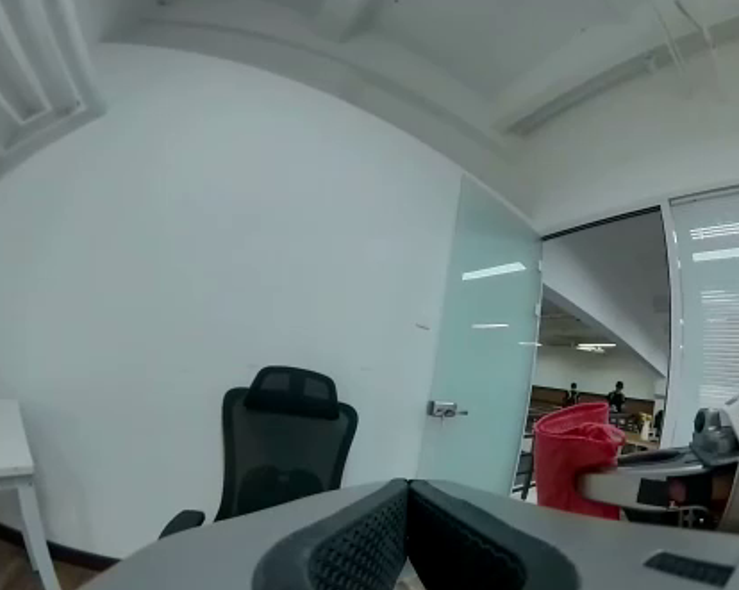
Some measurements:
- How far is the chair at (279, 446) to the point at (552, 230)?
- approximately 2.22 m
- Compute the depth of the point at (211, 278) in camera coordinates.
- approximately 1.05 m
- For this image, determine the depth of the chair at (279, 446).
- approximately 0.90 m
- Is distance camera to the point at (552, 230) smaller than 3 m?
- yes
- Depth reading at the point at (468, 172)?
- approximately 1.75 m
- Report the depth value at the point at (514, 405).
- approximately 1.49 m
